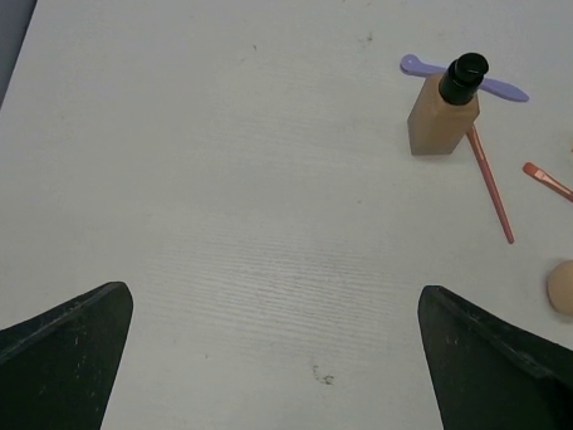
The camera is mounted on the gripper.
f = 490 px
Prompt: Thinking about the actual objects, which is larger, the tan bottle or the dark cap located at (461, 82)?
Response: tan bottle

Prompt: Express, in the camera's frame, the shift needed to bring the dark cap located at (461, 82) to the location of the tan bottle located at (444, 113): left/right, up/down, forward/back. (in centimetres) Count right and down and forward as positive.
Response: -0.3, +1.3, +2.3

